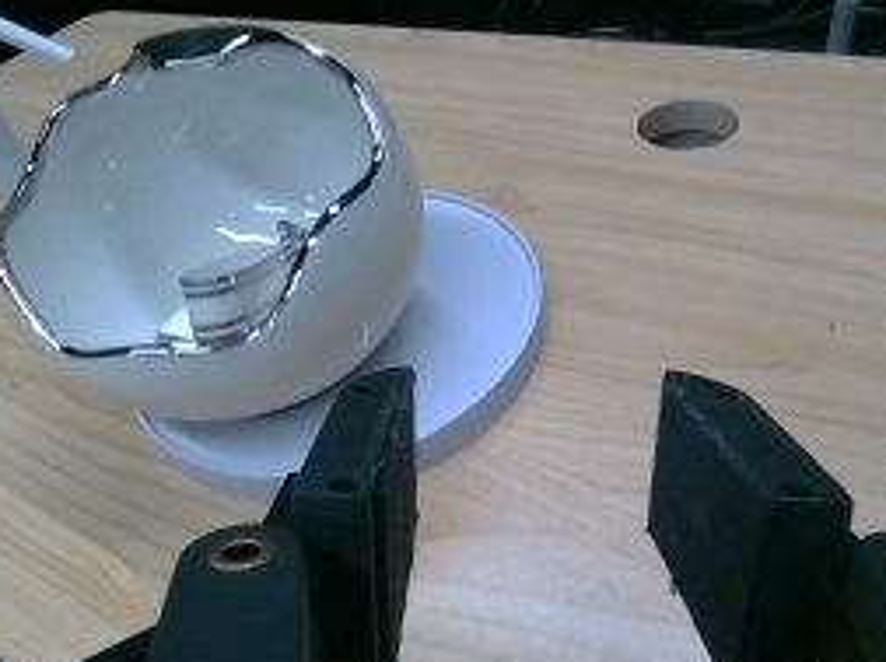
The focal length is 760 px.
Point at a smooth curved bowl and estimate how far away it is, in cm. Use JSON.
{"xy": [204, 229], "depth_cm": 29.7}
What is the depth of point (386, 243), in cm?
23.2
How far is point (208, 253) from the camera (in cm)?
29.8
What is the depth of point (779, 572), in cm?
7.5
